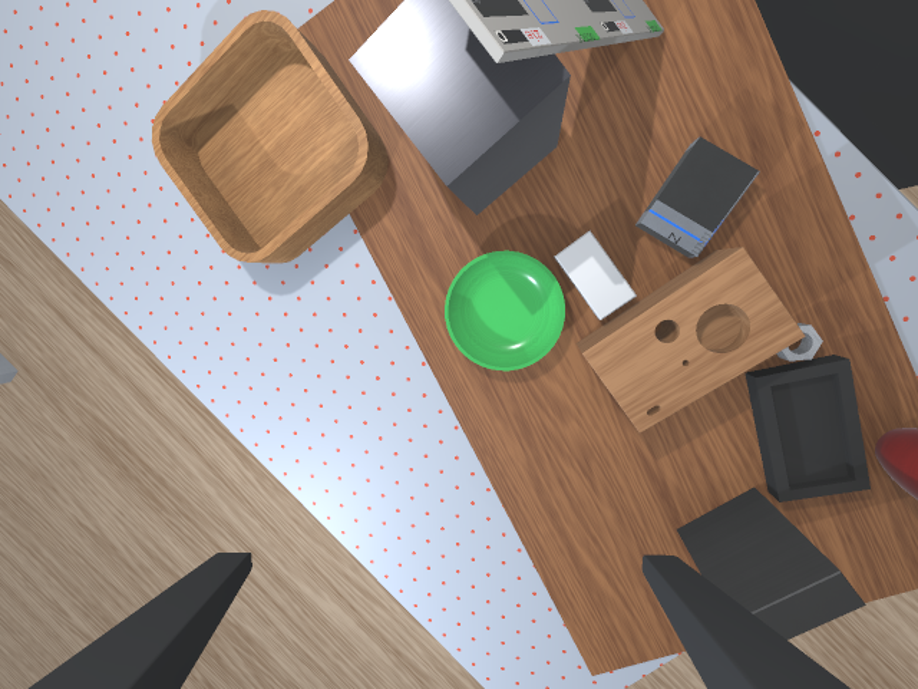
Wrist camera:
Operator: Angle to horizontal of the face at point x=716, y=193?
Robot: 0 deg
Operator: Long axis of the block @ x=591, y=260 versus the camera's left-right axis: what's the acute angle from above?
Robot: 53 deg
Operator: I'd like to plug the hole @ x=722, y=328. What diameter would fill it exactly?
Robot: 3.5 centimetres
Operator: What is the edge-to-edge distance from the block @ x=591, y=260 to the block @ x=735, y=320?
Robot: 0.7 centimetres
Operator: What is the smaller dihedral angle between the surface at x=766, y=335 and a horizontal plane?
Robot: 0 deg
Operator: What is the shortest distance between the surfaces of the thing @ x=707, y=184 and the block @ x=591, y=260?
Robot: 3.1 centimetres
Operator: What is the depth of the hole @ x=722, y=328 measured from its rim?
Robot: 1.4 centimetres
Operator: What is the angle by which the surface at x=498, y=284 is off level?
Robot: 2 deg
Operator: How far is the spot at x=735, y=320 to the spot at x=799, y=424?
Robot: 10.6 centimetres
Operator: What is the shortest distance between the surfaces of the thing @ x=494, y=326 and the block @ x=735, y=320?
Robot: 1.7 centimetres
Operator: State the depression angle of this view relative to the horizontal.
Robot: 76 deg
